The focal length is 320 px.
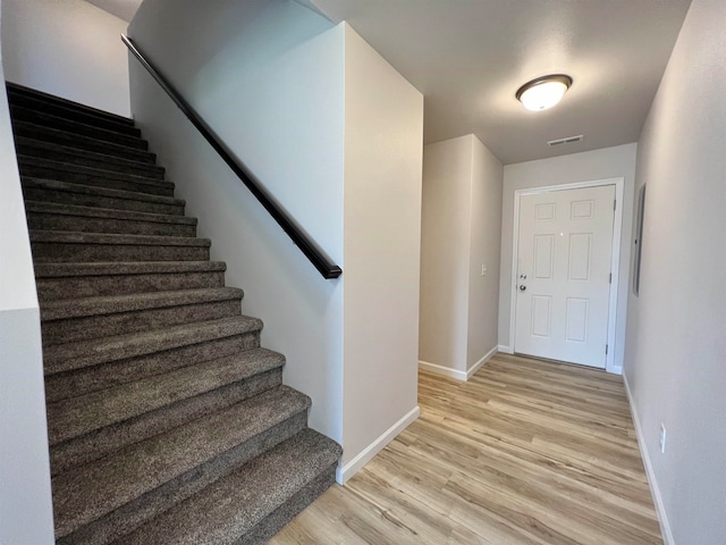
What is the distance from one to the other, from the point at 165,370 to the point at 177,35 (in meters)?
2.77

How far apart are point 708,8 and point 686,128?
17.6 inches

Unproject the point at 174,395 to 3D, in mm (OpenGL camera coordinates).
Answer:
(-864, -563, -1442)

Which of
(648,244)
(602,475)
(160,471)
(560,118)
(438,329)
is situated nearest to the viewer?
(160,471)

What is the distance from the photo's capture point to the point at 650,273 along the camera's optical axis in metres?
1.99

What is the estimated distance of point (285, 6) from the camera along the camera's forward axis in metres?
1.72

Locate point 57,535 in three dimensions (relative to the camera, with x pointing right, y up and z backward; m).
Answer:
(-0.94, -0.80, -0.97)

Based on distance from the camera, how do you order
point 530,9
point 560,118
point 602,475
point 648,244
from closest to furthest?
point 530,9 → point 602,475 → point 648,244 → point 560,118

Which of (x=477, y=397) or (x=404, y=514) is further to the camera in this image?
(x=477, y=397)

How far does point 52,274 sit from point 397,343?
6.30 feet

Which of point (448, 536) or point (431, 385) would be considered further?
point (431, 385)

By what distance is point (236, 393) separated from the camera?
1.69 metres

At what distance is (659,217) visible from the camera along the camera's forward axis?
6.05 ft

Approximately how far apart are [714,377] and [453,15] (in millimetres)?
1774

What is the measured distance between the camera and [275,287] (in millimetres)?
1918

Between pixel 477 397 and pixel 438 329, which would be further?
pixel 438 329

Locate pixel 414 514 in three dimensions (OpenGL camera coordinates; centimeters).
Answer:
(24, -114, -148)

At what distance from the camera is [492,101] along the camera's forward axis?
231 centimetres

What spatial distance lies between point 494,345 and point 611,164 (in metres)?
2.25

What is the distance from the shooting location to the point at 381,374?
1.94 metres

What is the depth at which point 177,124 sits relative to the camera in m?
2.77

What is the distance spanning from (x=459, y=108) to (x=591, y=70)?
824 millimetres

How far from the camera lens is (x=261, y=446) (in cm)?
157
